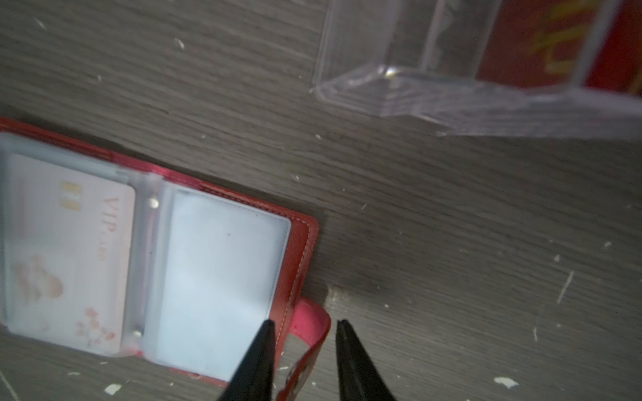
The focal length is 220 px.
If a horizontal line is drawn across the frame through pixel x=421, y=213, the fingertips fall below it.
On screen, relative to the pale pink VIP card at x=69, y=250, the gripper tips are lower.
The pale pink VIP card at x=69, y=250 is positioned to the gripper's left.
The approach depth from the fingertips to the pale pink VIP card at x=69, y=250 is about 27mm.
